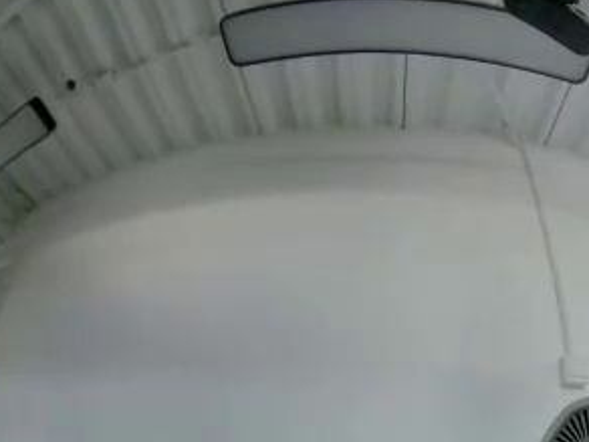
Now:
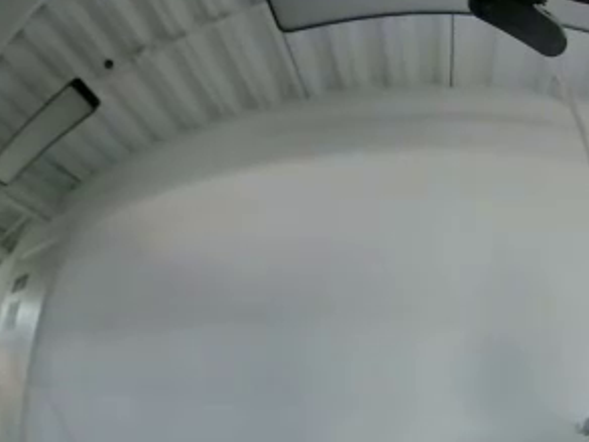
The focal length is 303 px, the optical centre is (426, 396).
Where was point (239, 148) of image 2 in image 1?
[190, 182]
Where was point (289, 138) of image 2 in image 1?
[240, 174]
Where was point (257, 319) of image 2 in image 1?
[190, 364]
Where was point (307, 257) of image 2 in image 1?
[245, 299]
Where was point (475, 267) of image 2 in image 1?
[417, 313]
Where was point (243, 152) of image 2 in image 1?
[193, 186]
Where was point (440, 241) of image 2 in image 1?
[382, 285]
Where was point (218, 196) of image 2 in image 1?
[164, 231]
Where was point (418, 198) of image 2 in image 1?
[362, 241]
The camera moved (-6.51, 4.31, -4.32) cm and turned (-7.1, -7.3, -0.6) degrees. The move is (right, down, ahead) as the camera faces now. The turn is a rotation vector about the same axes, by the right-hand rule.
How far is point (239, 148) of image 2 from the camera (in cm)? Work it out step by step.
In image 1: (190, 182)
Lens distortion: too large to triangulate
Depth by eye ≈ 108.4 cm
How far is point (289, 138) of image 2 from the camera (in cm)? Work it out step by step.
In image 1: (240, 174)
Lens distortion: too large to triangulate
Depth by eye ≈ 106.5 cm
